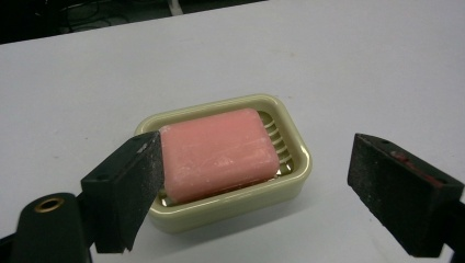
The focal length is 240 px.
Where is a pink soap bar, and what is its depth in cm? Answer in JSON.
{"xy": [218, 151], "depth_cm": 15.8}
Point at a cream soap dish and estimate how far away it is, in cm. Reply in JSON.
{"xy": [287, 175], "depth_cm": 16.6}
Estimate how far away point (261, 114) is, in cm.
21.1
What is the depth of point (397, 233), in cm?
7.3
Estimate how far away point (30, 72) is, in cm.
25.2
